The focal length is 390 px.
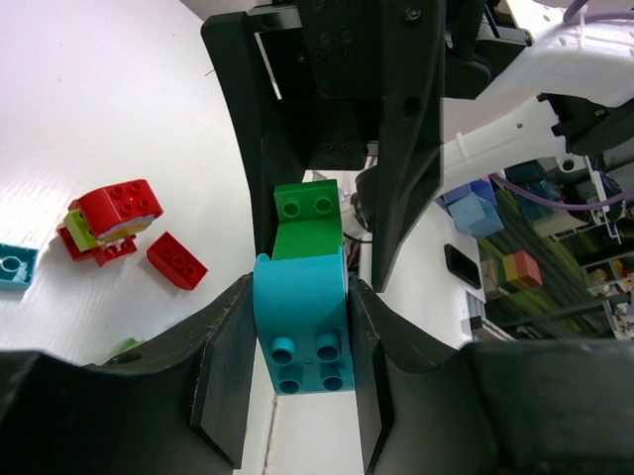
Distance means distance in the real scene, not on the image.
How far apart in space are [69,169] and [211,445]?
1.309 feet

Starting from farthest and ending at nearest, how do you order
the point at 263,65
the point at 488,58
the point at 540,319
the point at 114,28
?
the point at 540,319 > the point at 114,28 > the point at 488,58 > the point at 263,65

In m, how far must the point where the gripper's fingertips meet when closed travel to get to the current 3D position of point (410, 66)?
0.097

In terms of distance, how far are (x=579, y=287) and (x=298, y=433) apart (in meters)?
5.981

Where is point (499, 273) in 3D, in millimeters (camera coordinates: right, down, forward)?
(1249, 249, 2695)

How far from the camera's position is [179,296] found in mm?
422

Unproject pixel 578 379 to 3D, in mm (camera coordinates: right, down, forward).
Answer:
(21, 12, 32)

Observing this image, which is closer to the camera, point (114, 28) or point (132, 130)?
point (132, 130)

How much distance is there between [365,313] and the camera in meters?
0.105

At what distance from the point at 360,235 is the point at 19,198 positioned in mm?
413

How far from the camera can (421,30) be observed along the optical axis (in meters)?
0.146

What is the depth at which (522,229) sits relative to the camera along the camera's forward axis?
4.349m

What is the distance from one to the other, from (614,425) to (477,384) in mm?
11

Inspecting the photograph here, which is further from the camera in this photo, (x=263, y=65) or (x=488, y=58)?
(x=488, y=58)

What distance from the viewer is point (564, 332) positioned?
2.925m

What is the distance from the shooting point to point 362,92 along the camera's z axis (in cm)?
18.6

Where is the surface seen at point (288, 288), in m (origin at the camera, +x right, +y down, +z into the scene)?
(-0.011, 0.017, 0.134)

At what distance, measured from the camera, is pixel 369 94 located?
18.7cm

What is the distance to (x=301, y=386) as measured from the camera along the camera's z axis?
0.146 meters

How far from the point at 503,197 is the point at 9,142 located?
464.2 centimetres

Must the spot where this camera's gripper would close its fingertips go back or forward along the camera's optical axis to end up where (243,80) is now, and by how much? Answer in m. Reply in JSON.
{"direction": "forward", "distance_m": 0.030}

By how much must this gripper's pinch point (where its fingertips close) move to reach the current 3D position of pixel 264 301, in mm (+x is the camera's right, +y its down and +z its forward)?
(-13, 3, -15)

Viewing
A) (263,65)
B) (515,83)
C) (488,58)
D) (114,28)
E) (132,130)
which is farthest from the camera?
(114,28)

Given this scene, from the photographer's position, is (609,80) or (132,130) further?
(132,130)

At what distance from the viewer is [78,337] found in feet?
1.117

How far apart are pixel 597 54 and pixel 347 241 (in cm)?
39.2

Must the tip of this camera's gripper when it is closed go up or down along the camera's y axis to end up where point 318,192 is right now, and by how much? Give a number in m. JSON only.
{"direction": "up", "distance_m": 0.041}
